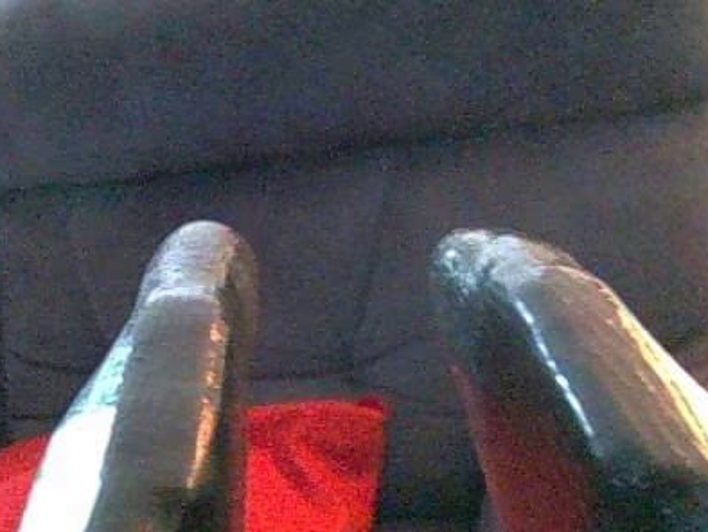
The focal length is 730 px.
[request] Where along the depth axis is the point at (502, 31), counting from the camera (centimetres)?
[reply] about 52.1 centimetres
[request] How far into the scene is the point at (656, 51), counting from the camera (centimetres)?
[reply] about 52.6 centimetres
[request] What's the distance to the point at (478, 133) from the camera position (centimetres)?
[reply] about 56.0 centimetres
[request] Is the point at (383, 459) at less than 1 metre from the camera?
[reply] yep
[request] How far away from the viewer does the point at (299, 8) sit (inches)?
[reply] about 21.0 inches
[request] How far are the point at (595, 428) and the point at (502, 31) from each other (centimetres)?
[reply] about 49.9 centimetres
